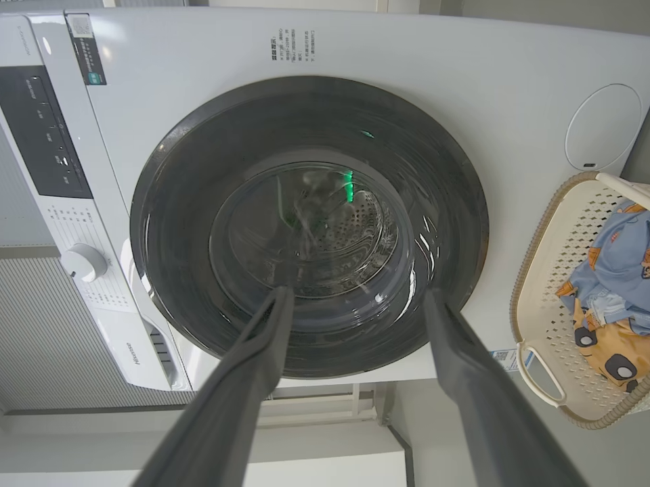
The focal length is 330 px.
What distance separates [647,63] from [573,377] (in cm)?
40.7

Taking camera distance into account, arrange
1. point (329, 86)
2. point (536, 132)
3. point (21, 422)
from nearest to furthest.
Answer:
point (329, 86) → point (536, 132) → point (21, 422)

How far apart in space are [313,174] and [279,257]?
0.14 m

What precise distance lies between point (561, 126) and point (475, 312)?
1.024 feet

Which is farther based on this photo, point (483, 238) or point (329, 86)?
point (483, 238)

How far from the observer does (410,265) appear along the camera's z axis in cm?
48.3

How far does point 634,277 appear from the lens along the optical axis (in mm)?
369

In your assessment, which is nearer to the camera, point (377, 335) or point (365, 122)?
point (365, 122)

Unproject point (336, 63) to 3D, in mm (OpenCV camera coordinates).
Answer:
(12, -188, 344)

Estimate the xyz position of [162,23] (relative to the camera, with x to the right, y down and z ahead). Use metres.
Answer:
(-0.156, -0.212, 0.322)

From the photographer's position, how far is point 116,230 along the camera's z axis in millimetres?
446

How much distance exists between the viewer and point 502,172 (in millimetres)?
415

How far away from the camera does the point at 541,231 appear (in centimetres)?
44.3

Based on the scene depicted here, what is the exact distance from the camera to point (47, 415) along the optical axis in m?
1.23

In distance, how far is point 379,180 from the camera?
1.364 feet

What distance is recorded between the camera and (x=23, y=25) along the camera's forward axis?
32.5 cm

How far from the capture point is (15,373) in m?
1.12

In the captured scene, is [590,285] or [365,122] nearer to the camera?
[365,122]

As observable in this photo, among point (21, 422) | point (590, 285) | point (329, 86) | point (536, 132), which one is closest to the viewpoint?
point (329, 86)

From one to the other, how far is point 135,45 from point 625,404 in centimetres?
60.5

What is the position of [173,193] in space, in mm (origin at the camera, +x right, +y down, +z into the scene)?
(-171, -56, 387)

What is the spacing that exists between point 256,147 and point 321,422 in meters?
1.78

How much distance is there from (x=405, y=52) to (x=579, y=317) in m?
0.46
